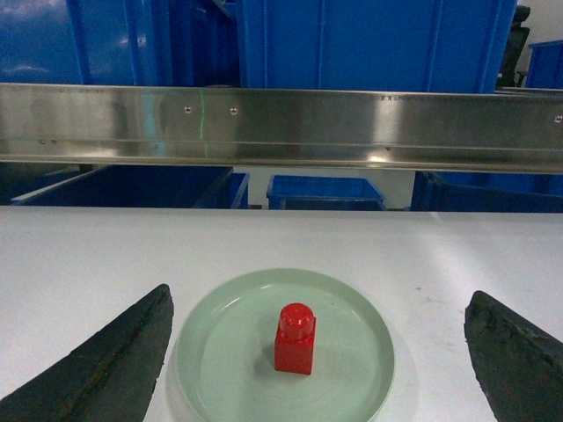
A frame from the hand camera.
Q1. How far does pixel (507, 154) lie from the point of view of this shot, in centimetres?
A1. around 46.8 centimetres

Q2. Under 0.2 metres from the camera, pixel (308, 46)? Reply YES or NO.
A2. NO

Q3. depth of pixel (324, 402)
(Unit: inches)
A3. around 10.6 inches

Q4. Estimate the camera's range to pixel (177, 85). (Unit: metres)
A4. around 0.494 metres

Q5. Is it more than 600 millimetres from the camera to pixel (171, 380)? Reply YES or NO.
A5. NO

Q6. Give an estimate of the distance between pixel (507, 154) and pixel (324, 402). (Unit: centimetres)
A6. around 40.2 centimetres

